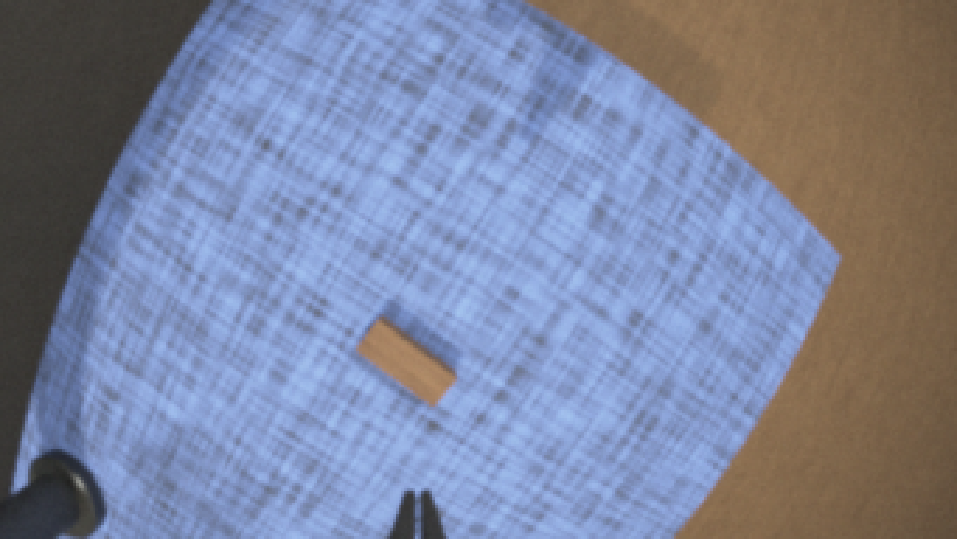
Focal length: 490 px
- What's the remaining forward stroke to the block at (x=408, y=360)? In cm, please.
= 18.6
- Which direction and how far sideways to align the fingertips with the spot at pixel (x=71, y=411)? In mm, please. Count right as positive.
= -305
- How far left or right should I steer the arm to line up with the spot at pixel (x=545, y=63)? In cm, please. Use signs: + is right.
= +9.0
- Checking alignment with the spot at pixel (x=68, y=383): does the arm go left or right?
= left
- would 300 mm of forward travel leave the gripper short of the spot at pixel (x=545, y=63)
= no
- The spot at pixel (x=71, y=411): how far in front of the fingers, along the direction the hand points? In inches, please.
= 8.6
